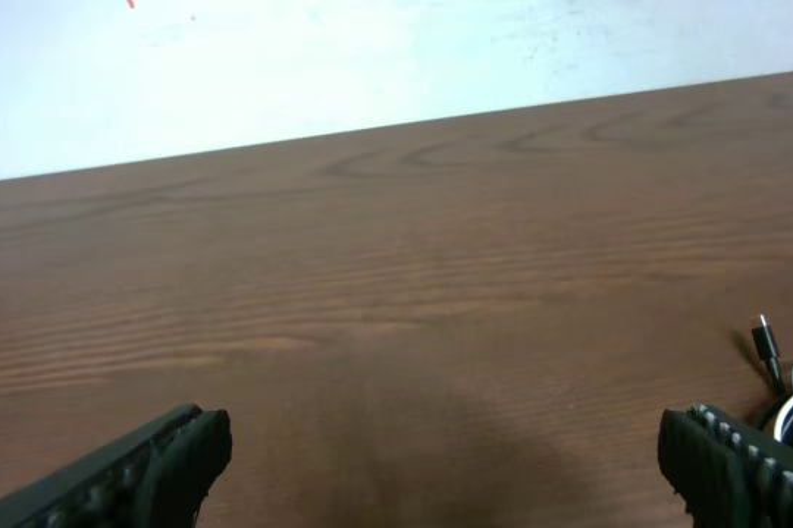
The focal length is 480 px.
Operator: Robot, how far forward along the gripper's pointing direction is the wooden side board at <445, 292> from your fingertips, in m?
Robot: 0.241 metres.
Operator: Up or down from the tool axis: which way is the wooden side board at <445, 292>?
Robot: Down.
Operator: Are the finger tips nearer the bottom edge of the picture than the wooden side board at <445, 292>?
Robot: Yes.
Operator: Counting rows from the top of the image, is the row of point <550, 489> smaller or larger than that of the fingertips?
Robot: Larger.
